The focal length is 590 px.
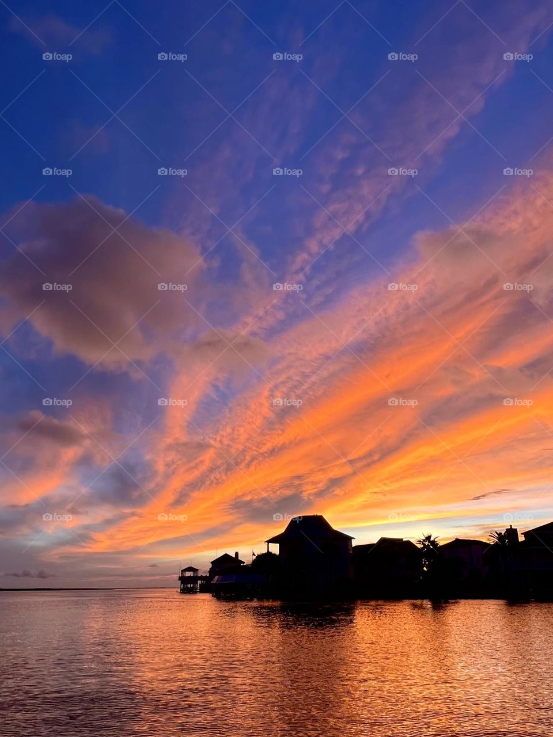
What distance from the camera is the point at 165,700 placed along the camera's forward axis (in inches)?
798

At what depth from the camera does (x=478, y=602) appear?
76812 mm

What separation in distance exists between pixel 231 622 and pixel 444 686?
37.5 metres

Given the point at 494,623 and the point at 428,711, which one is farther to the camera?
the point at 494,623

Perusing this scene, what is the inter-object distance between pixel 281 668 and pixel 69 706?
9.90m

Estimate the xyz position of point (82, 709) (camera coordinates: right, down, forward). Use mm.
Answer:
(-6291, 11059, 19156)

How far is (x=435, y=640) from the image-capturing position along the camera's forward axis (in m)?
35.5

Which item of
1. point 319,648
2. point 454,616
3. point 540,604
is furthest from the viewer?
point 540,604

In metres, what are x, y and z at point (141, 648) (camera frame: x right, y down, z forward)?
(-8.18, 16.98, 35.75)

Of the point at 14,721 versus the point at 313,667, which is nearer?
the point at 14,721

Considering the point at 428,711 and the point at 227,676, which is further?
the point at 227,676

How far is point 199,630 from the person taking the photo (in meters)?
47.9

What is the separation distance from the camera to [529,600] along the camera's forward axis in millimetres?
73688

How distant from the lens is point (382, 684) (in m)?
22.1

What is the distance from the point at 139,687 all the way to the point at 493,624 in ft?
104

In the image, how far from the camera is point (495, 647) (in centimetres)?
3150

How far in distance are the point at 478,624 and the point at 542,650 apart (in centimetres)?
1614

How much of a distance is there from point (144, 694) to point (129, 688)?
1.61 metres

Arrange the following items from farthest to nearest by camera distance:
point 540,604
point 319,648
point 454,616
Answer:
point 540,604, point 454,616, point 319,648

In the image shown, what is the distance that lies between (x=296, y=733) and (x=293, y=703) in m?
3.54

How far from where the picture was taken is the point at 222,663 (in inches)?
1129

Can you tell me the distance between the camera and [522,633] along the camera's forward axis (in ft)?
124

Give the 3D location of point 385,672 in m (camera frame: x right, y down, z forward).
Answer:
(4.58, 12.76, 24.78)
